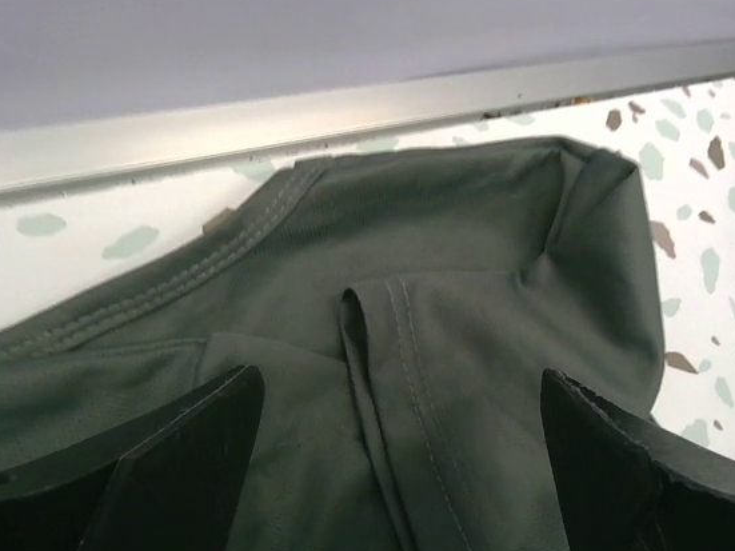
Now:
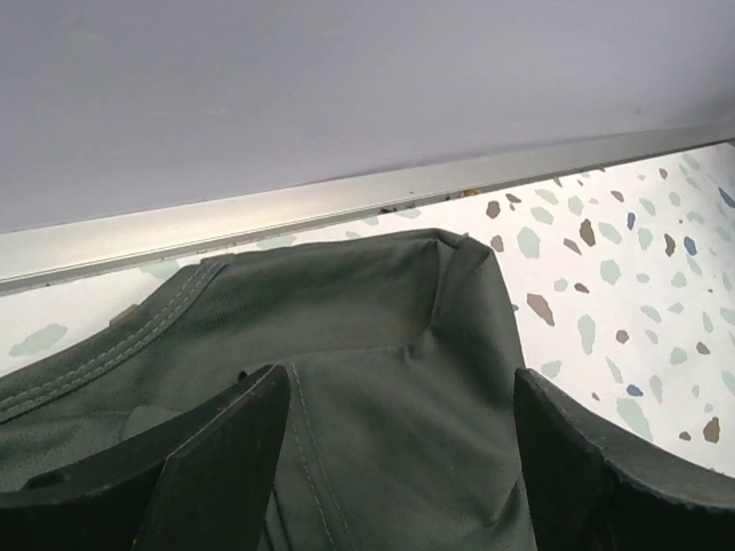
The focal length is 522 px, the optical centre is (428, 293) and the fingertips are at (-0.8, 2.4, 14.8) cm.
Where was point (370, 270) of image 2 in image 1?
[483, 182]
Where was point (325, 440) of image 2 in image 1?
[433, 369]
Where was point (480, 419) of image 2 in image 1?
[604, 359]
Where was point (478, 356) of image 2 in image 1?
[604, 288]
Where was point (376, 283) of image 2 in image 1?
[489, 198]
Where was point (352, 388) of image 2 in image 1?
[464, 314]
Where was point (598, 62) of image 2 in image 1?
out of view
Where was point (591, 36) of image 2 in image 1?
out of view
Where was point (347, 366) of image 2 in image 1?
[458, 289]
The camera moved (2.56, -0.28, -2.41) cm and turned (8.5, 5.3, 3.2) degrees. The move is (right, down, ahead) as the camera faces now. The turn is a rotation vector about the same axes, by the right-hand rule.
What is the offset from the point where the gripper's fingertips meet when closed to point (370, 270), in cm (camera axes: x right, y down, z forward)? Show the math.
Match in image 1: (483, 182)
Lens distortion: small
Without the rotation = (483, 182) rotated by (-8.5, -5.3, -3.2) degrees = (430, 260)
Shift in x = 430 - 370 = 60 px
Pixels from centre = 430 - 428 = 2 px
Depth = (focal length * move right - pixels from centre * move ahead) / shift = (522 * 2.56 - 2 * (-2.41)) / 60 = (1336.32 - (-4.82)) / 60 = 1341.14 / 60 = 22.4 cm
Right of the camera = (x - centre x) * depth / focal length = (370 - 428) * 22.4 / 522 = -2.5 cm
Down from the camera = (y - centre y) * depth / focal length = (270 - 293) * 22.4 / 522 = -1.0 cm
From the fingertips = (right, down, depth) - fingertips = (-2.5, -1.0, 22.4) - (-0.8, 2.4, 14.8) = (-1.7, -3.4, 7.6) cm
Between the fingers? no
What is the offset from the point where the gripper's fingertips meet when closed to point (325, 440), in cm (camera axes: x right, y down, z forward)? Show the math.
Match in image 1: (433, 369)
Lens distortion: small
Without the rotation = (433, 369) rotated by (-8.5, -5.3, -3.2) degrees = (391, 452)
Shift in x = 391 - 325 = 66 px
Pixels from centre = 391 - 428 = -37 px
Depth = (focal length * move right - pixels from centre * move ahead) / shift = (522 * 2.56 - (-37) * (-2.41)) / 66 = (1336.32 - 89.17) / 66 = 1247.15 / 66 = 18.9 cm
Right of the camera = (x - centre x) * depth / focal length = (325 - 428) * 18.9 / 522 = -3.7 cm
Down from the camera = (y - centre y) * depth / focal length = (440 - 293) * 18.9 / 522 = 5.3 cm
From the fingertips = (right, down, depth) - fingertips = (-3.7, 5.3, 18.9) - (-0.8, 2.4, 14.8) = (-2.9, 2.9, 4.1) cm
Between the fingers? no
